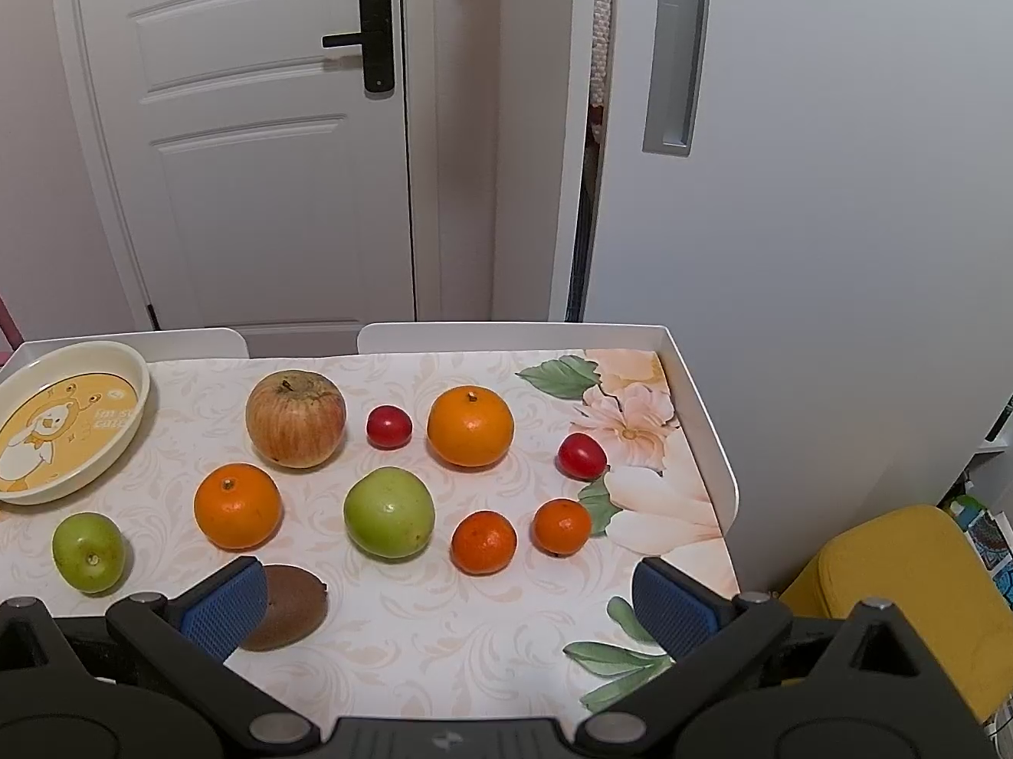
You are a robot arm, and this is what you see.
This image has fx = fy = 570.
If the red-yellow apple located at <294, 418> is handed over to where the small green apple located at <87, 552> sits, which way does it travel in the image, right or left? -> Left
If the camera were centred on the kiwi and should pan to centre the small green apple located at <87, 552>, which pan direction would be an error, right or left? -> Right
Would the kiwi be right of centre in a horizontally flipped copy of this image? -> Yes
